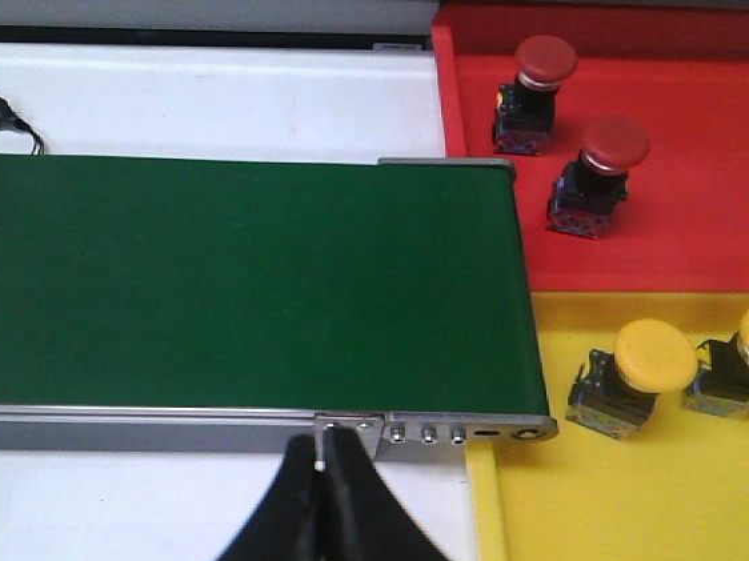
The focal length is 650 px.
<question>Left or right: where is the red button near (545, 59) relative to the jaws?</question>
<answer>right</answer>
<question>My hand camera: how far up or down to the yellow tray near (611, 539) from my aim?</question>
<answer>15.9 cm down</answer>
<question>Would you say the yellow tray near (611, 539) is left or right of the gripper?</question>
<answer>right</answer>
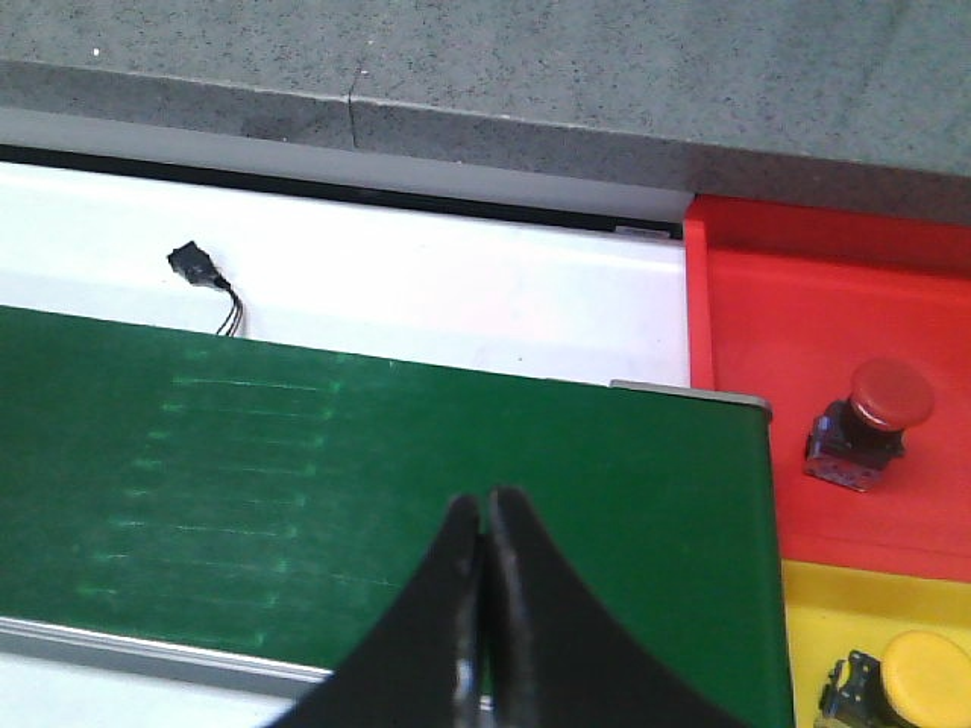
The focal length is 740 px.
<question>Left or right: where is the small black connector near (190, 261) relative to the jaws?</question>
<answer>left</answer>
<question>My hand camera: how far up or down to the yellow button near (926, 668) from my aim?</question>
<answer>14.3 cm down</answer>
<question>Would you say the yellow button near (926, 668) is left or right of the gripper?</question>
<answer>right</answer>
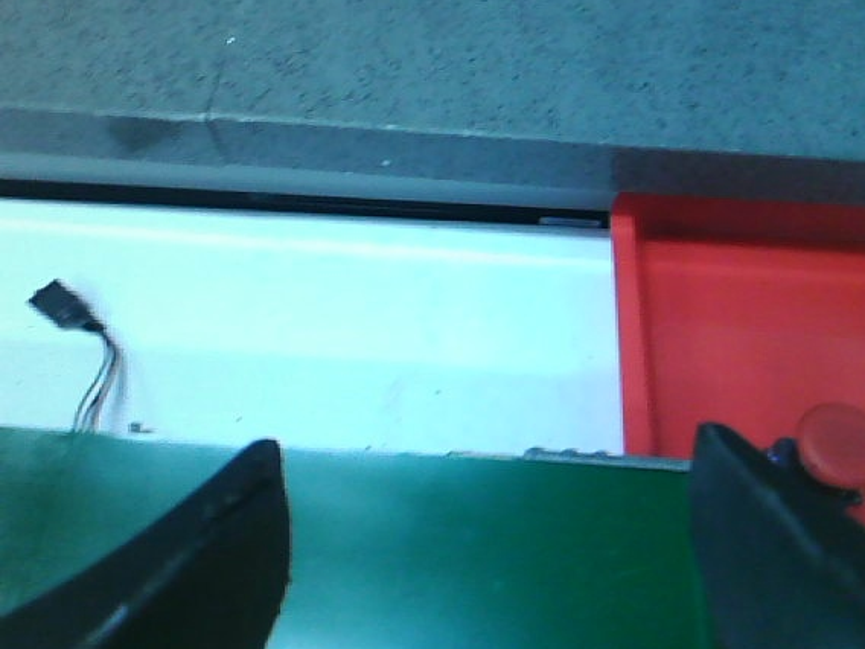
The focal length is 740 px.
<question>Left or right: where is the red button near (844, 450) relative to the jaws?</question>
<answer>right</answer>
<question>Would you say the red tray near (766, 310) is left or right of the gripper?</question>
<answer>right</answer>
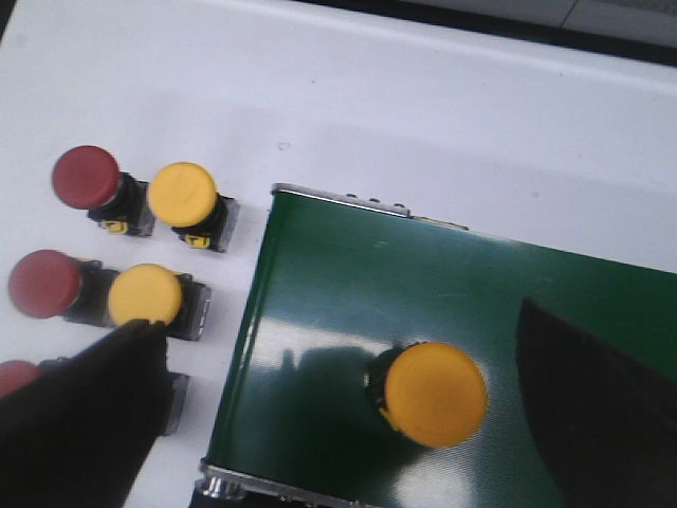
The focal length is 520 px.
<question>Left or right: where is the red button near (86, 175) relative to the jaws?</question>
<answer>left</answer>
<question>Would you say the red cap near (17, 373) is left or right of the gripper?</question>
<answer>left</answer>
